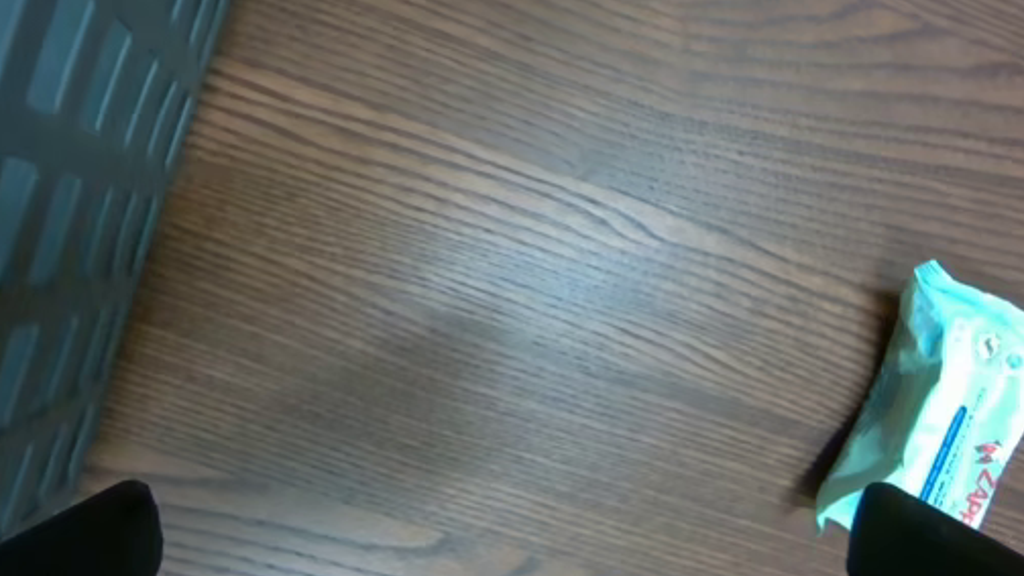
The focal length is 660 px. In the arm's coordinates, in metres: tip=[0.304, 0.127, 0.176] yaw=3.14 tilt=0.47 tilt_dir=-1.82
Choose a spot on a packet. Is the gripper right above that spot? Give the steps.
Packet: at (972, 355)
Going straight down, the gripper lands at: (437, 364)
Error right in the picture: about 0.221 m
Error up in the picture: about 0.007 m
Picture right, in the arm's axes = (cos(yaw), sin(yaw)) = (cos(3.14), sin(3.14)) = (-1.000, 0.002)
Picture up, in the arm's axes = (-sin(yaw), cos(yaw)) = (-0.002, -1.000)
Move = error right * picture right + error up * picture up = 0.221 * (-1.000, 0.002) + 0.007 * (-0.002, -1.000) = (-0.221, -0.007) m
Target = tip + move = (0.304, 0.127) + (-0.221, -0.007) = (0.083, 0.120) m
Distance to move = sqrt((-0.221)^2 + (-0.007)^2) = 0.221 m
Lined up (within 0.02 m)? 0.221 >= 0.02, so no
